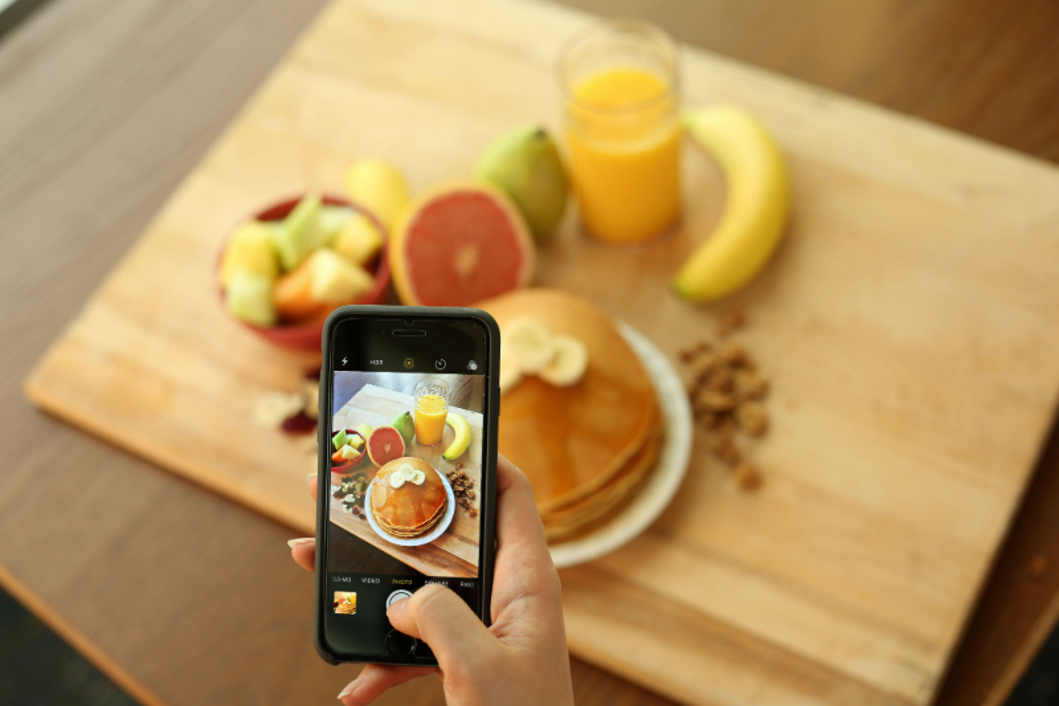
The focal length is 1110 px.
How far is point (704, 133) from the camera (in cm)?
76.7
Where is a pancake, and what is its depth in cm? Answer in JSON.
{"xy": [576, 411], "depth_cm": 62.5}
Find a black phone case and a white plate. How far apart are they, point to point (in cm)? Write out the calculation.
Black phone case: pixel (487, 460), depth ≈ 47.6 cm
White plate: pixel (657, 478), depth ≈ 65.3 cm
Gap across the image ≈ 9.8 cm
Depth gap = 65.3 - 47.6 = 17.7 cm
Total distance = √(gap across the image² + depth gap²) = √(9.8² + 17.7²) = 20.2 cm
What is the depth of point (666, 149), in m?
0.707
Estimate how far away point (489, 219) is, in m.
0.709
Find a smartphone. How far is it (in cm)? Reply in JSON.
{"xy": [403, 470], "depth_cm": 47.7}
